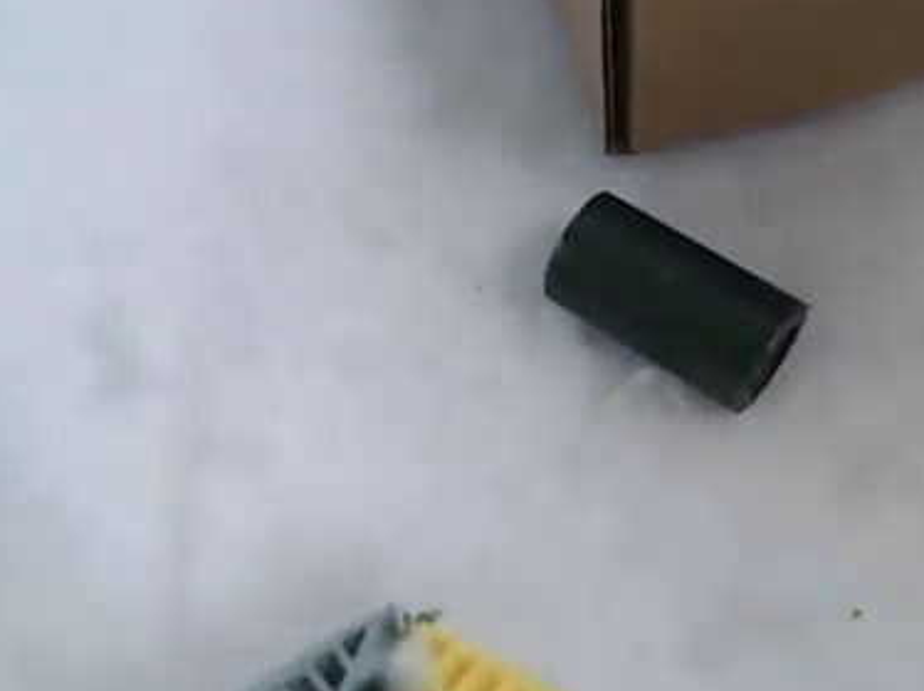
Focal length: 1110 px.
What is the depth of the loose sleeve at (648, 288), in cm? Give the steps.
Real size ≈ 3.8 cm
Edge pixels: (562, 239), (780, 364)
Size in the image = √((780 − 562)² + (364 − 239)²) = 251 px
Depth = focal length × real size ÷ size in the image = 1110 × 3.8 ÷ 251 = 16.8 cm
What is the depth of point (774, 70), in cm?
17.4
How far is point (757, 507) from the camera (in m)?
0.165
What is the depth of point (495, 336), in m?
0.182
